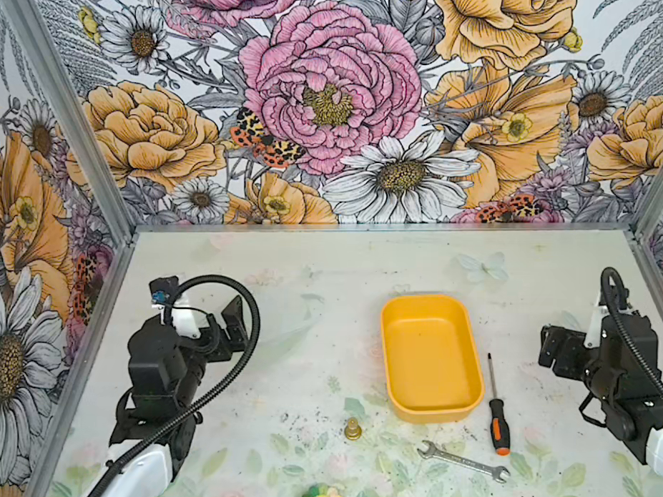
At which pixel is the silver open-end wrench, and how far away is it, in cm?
(430, 450), 90.8 cm
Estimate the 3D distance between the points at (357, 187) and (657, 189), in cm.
64.9
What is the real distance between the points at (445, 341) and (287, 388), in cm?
31.1
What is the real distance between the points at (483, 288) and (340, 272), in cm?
30.5
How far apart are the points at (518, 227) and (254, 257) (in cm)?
61.8
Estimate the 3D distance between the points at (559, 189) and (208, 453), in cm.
90.3
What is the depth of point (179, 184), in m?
1.191
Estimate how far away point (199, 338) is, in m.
0.749
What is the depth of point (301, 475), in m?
0.879
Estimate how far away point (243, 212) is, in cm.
125.1
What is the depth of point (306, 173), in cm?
117.0
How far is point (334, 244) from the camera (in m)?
1.224
